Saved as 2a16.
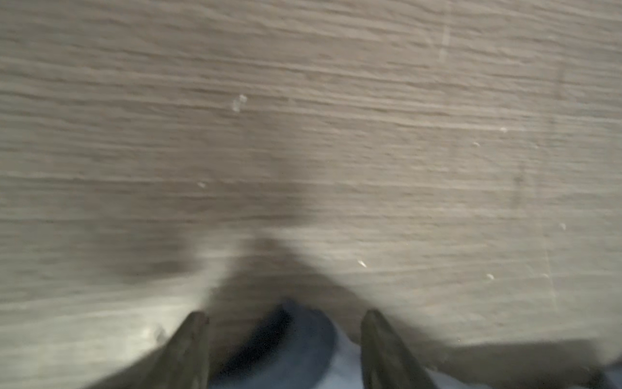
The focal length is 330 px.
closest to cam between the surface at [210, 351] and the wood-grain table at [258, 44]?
Should be the wood-grain table at [258, 44].
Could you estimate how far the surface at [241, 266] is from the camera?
Maybe 116 mm.
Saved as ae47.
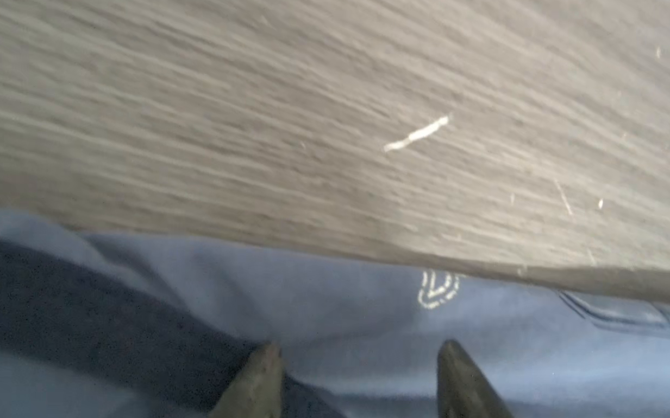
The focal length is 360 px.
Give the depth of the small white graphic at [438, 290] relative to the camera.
Depth: 115 mm.
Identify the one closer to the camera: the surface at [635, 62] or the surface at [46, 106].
Pretty sure it's the surface at [46, 106].
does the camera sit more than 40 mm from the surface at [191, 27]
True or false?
true
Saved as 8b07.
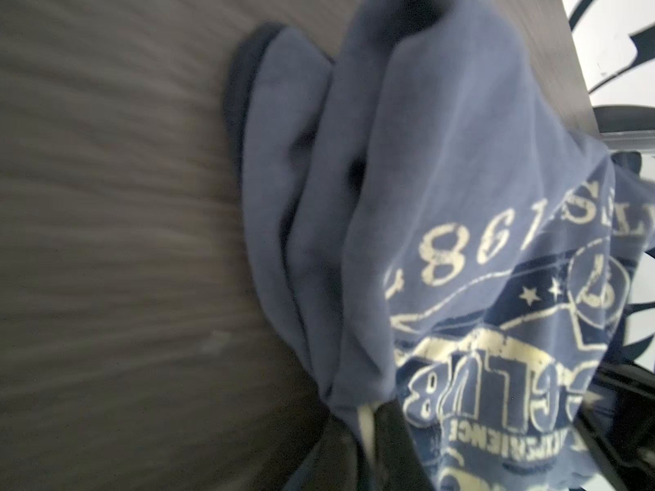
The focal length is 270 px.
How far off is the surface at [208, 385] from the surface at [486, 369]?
The distance is about 112 mm.
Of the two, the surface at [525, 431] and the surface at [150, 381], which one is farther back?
The surface at [525, 431] is the farther one.
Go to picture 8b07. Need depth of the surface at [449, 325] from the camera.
The camera is 97 mm from the surface at [449, 325].
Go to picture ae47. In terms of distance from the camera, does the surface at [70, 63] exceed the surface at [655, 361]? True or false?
false
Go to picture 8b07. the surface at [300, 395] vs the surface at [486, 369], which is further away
The surface at [486, 369] is more distant.
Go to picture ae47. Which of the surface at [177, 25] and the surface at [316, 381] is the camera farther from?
It would be the surface at [316, 381].
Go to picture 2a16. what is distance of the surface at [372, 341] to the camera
I'd say 92 mm.
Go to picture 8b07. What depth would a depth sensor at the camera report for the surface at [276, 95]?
About 65 mm from the camera.
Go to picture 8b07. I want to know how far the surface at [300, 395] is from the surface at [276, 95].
Just about 85 mm.
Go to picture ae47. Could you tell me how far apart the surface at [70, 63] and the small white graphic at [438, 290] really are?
About 110 mm apart.
